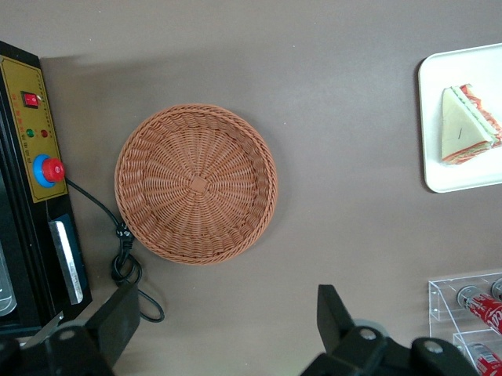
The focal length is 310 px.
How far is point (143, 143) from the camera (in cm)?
54.8
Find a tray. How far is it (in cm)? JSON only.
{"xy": [474, 66], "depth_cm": 57.1}
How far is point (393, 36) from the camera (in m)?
0.561
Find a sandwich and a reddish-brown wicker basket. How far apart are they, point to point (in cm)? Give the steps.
Sandwich: at (471, 129), depth ≈ 51.2 cm
Reddish-brown wicker basket: at (196, 175), depth ≈ 57.9 cm
Difference in the image plane ≈ 48.4 cm
Depth difference = 57.9 − 51.2 = 6.7 cm
Total distance = √(difference in the image plane² + depth difference²) = √(48.4² + 6.7²) = 48.9 cm
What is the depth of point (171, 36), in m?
0.554
